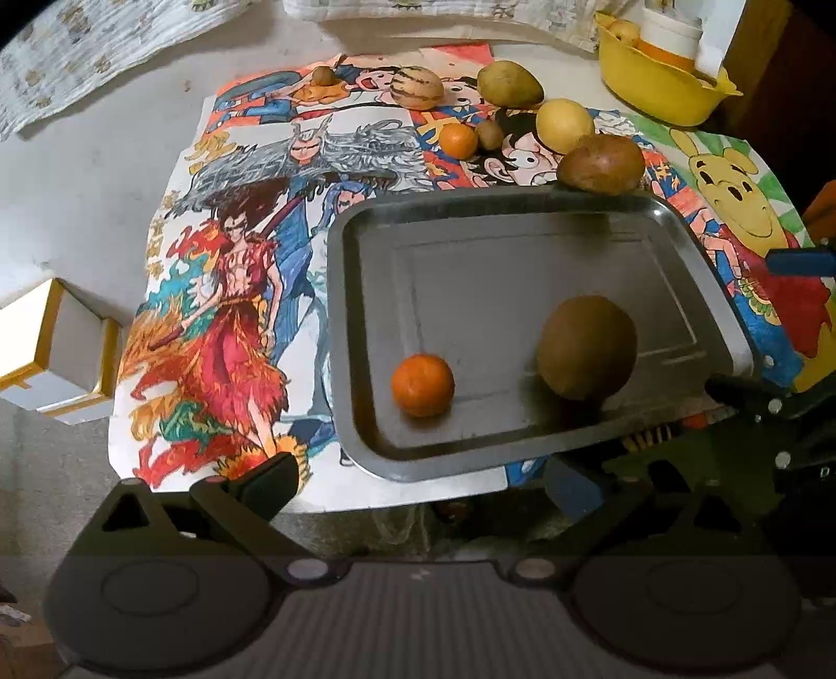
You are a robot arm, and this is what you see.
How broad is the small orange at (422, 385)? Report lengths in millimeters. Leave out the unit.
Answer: 34
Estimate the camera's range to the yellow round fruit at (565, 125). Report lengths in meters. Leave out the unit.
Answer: 0.278
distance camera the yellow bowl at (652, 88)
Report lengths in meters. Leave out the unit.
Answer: 0.312
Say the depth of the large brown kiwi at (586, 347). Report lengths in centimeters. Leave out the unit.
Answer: 18.5
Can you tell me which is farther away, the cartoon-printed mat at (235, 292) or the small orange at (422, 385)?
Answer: cartoon-printed mat
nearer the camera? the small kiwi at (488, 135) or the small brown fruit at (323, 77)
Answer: small kiwi
